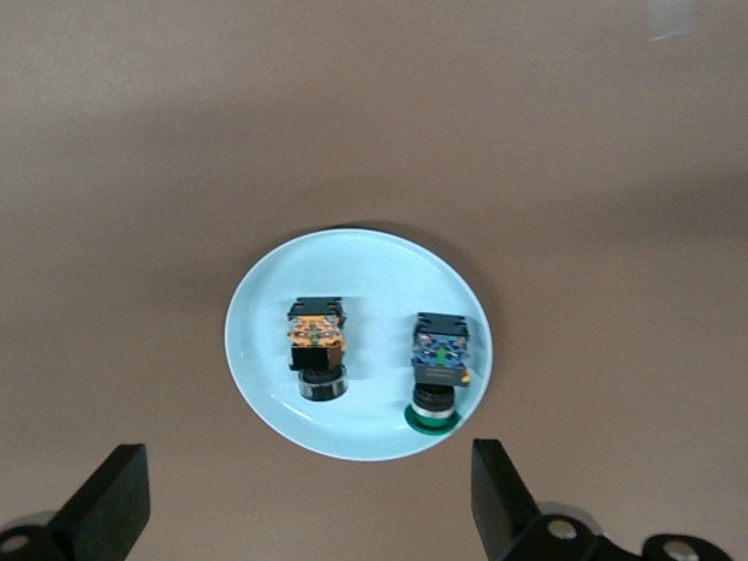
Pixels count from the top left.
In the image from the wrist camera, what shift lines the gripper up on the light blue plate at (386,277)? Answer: right: 1.4in, then up: 0.9in
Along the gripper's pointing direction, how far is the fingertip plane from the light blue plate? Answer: approximately 8.3in
